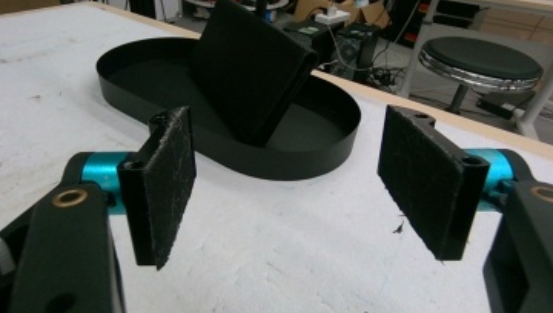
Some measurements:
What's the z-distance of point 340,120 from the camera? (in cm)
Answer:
34.6
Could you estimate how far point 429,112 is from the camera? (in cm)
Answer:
40.5
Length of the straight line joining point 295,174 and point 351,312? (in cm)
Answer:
11.0
